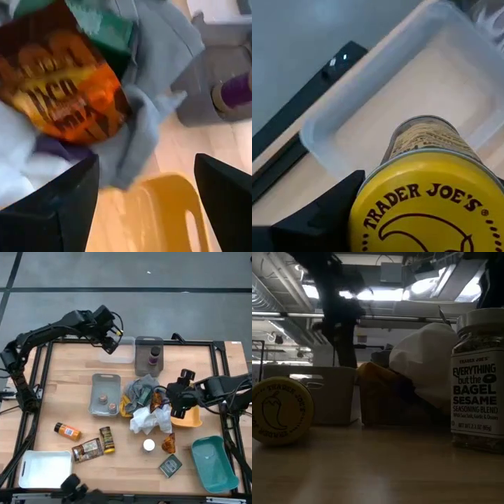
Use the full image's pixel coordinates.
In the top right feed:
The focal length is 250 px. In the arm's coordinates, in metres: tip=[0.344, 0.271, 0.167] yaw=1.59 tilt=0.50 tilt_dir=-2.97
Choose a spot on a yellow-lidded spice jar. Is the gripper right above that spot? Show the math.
Yellow-lidded spice jar: pixel (431, 196)
Spot straight below the gripper: (414, 182)
Error right in the image ≈ 0.004 m
Error up in the image ≈ -0.003 m
Image right, in the arm's axes = (cos(yaw), sin(yaw)) = (cos(1.59), sin(1.59)) = (-0.019, 1.000)
Image up, in the arm's axes = (-sin(yaw), cos(yaw)) = (-1.000, -0.019)
Move = error right · image right + error up · image up = 0.004 · (-0.019, 1.000) + (-0.003) · (-1.000, -0.019) = (0.003, 0.004) m
New position = tip + move = (0.344, 0.271) + (0.003, 0.004) = (0.347, 0.275) m
Distance to move = √(0.003² + 0.004²) = 0.005 m
Lined up (within 0.02 m)? 0.005 < 0.02, so yes
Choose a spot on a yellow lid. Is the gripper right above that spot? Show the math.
Yellow lid: pixel (365, 222)
Spot straight below the gripper: (414, 182)
Error right in the image ≈ -0.013 m
Error up in the image ≈ -0.011 m
Image right, in the arm's axes = (cos(yaw), sin(yaw)) = (cos(1.59), sin(1.59)) = (-0.019, 1.000)
Image up, in the arm's axes = (-sin(yaw), cos(yaw)) = (-1.000, -0.019)
Move = error right · image right + error up · image up = -0.013 · (-0.019, 1.000) + (-0.011) · (-1.000, -0.019) = (0.011, -0.013) m
New position = tip + move = (0.344, 0.271) + (0.011, -0.013) = (0.355, 0.258) m
Distance to move = √(0.011² + (-0.013)²) = 0.017 m
Lined up (within 0.02 m)? 0.017 < 0.02, so yes
